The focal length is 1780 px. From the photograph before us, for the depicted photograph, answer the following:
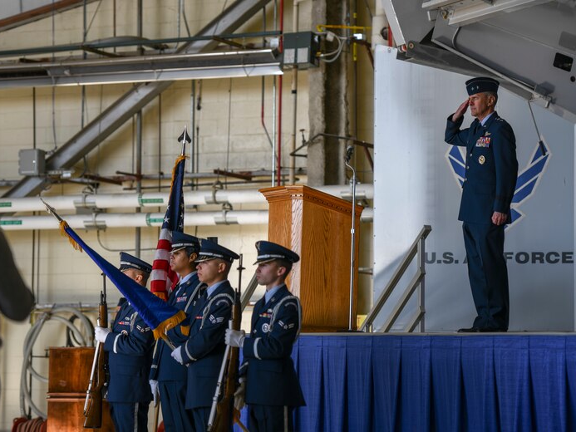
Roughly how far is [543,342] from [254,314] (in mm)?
1535

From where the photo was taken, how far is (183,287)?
10.7 metres

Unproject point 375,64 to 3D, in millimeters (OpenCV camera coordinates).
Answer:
(695, -1209, 14190)

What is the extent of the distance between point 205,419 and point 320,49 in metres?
10.0

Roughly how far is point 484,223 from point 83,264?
12263 millimetres

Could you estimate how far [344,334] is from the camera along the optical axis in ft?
35.0

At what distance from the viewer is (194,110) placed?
21494 millimetres

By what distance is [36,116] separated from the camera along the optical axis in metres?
22.6

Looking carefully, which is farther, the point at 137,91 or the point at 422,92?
the point at 137,91

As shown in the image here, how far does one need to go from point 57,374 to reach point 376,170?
9.72ft

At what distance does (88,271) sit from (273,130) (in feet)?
10.0

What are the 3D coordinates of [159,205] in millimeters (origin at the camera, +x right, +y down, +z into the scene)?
(-1519, -123, 20987)

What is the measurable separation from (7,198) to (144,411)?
9.81 meters

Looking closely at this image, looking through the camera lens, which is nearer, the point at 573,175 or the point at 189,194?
the point at 573,175

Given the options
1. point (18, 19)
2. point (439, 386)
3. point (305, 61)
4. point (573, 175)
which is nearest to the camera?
point (439, 386)

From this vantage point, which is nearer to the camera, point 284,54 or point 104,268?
point 104,268

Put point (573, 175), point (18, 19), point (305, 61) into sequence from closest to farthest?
point (573, 175), point (305, 61), point (18, 19)

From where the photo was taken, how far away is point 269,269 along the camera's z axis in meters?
9.40

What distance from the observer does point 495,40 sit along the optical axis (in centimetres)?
1064

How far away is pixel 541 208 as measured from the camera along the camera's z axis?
1290cm

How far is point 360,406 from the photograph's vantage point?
10460mm

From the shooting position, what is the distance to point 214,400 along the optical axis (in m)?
9.13

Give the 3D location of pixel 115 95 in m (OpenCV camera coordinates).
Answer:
(-2.14, -1.49, 22.12)
